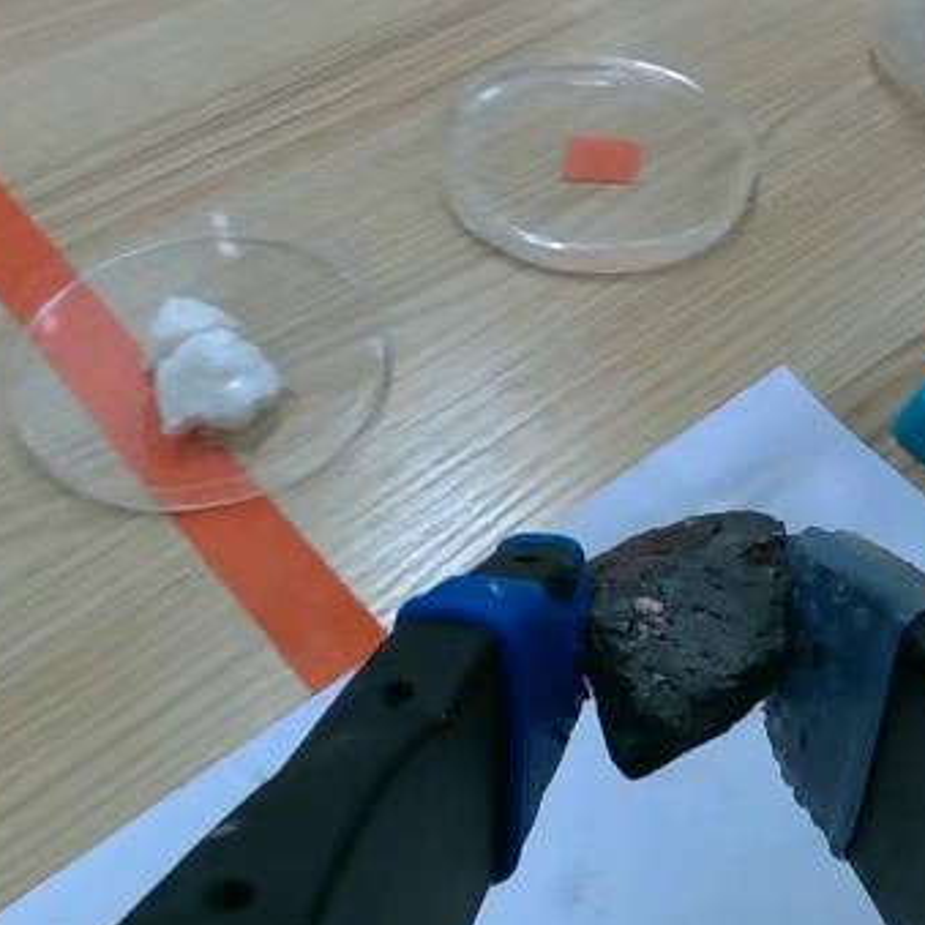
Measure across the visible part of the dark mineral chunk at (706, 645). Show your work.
Physical span ≈ 2.2 cm
Edge pixels: (590, 645), (787, 645)
Span in pixels = 787 - 590 = 197 px
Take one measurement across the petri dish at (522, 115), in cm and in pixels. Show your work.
Physical span ≈ 9.0 cm
Edge pixels: (446, 163), (757, 163)
Span in pixels = 757 - 446 = 311 px
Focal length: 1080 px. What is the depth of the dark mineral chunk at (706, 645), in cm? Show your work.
Distance = focal length * physical span / span in pixels = 1080 * 2.2 / 197 = 12.1 cm
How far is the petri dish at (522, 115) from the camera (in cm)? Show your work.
Distance = focal length * physical span / span in pixels = 1080 * 9.0 / 311 = 31.3 cm
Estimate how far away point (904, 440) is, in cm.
25.8
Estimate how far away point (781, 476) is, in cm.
25.2
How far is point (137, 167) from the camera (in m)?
0.303
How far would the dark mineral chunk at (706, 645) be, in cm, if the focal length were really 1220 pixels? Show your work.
Distance = focal length * physical span / span in pixels = 1220 * 2.2 / 197 = 13.6 cm
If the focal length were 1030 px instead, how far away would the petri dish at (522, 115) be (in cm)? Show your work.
Distance = focal length * physical span / span in pixels = 1030 * 9.0 / 311 = 29.8 cm
